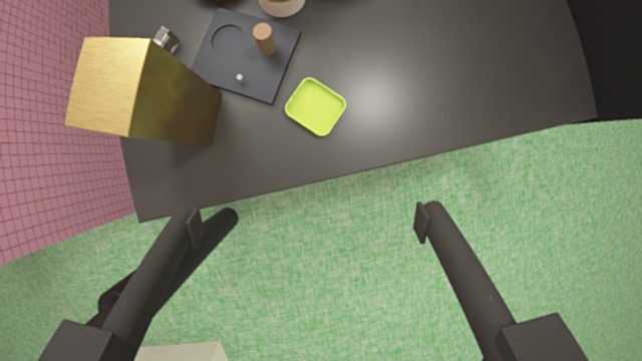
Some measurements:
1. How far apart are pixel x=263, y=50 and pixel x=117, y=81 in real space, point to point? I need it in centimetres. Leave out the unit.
22.1
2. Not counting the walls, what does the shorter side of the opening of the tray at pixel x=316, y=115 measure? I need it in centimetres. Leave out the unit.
5.5
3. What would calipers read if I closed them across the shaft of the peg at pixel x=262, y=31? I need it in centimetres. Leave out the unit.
2.1
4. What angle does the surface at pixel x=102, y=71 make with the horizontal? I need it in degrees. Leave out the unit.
0
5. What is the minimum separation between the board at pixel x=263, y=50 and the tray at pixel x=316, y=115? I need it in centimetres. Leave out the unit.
1.8
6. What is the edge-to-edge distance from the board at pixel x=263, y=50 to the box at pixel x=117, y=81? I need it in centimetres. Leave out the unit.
0.7
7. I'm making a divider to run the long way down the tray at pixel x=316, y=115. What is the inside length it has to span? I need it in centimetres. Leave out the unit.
6.3
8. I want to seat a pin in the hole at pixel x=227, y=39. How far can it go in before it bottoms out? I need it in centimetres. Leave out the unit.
0.5
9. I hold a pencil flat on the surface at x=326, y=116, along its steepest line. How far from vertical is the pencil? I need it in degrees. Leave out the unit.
90
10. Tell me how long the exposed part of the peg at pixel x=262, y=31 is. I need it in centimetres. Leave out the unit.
6.1
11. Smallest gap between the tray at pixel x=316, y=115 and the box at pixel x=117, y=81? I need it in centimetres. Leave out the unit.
9.0
